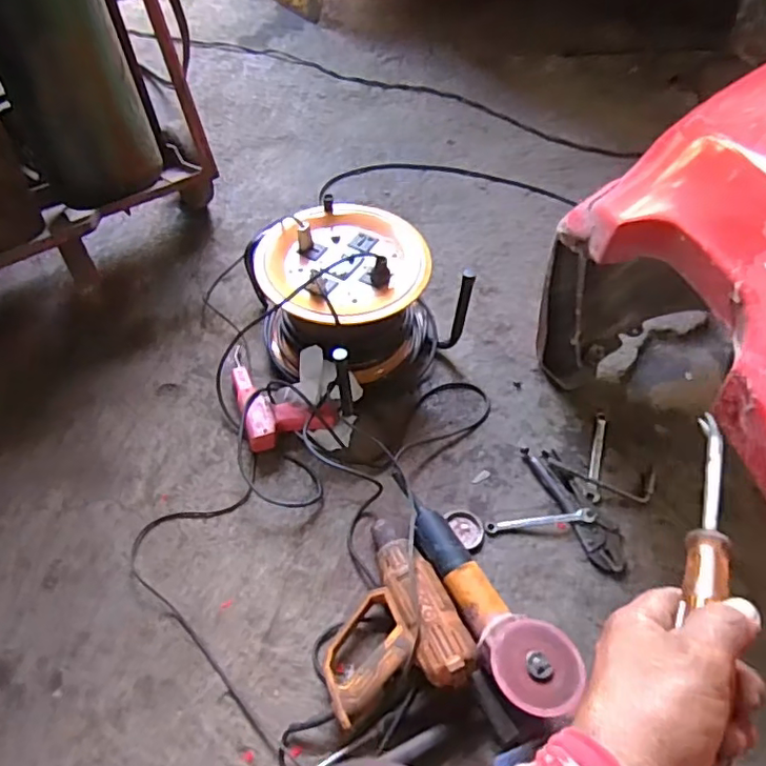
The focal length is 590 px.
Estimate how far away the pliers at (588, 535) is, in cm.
89.4
